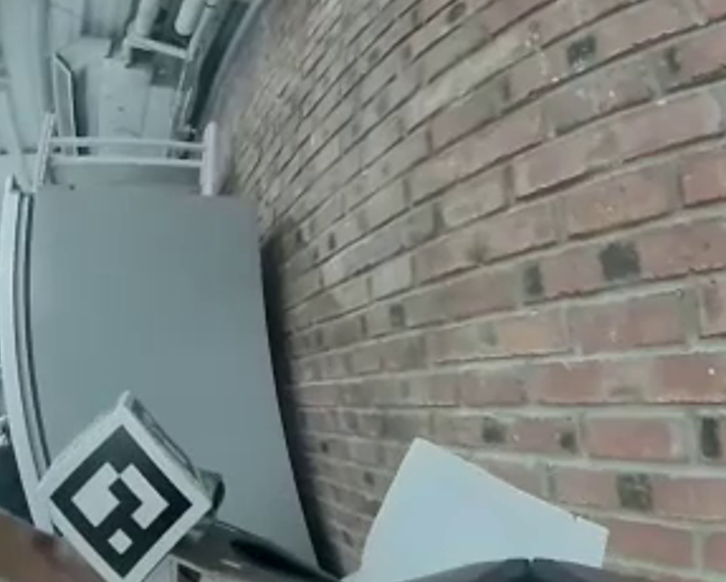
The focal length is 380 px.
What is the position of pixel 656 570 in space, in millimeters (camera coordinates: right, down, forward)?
(271, 279, 235)

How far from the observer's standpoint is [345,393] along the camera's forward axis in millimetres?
771

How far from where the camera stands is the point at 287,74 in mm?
1098

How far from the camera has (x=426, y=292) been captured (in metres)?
0.55

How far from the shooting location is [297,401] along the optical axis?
1.00m

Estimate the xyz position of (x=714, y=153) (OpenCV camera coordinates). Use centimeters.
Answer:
(27.2, -13.8, 23.1)

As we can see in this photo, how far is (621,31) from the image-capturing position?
0.31 metres

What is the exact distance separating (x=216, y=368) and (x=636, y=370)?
31.94 inches

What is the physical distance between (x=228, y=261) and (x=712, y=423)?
3.098 ft

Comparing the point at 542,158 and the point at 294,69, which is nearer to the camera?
the point at 542,158

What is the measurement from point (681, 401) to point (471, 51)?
50.8 cm

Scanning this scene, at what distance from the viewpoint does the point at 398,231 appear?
608 millimetres

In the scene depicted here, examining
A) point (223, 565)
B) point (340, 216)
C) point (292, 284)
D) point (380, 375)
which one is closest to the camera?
point (223, 565)

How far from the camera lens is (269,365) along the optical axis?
3.039 feet

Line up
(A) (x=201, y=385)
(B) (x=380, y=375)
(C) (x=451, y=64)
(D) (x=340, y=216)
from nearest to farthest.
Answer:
(C) (x=451, y=64) → (B) (x=380, y=375) → (D) (x=340, y=216) → (A) (x=201, y=385)

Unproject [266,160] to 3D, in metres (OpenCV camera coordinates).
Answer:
(-0.280, -0.365, 1.172)

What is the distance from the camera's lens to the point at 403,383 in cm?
60.0

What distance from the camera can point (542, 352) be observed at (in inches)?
14.82

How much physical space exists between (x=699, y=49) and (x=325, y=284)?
71.9 centimetres

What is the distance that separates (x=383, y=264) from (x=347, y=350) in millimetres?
197

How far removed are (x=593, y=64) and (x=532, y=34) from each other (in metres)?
0.10

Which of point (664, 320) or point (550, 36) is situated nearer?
point (664, 320)

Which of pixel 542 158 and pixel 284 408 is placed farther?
pixel 284 408
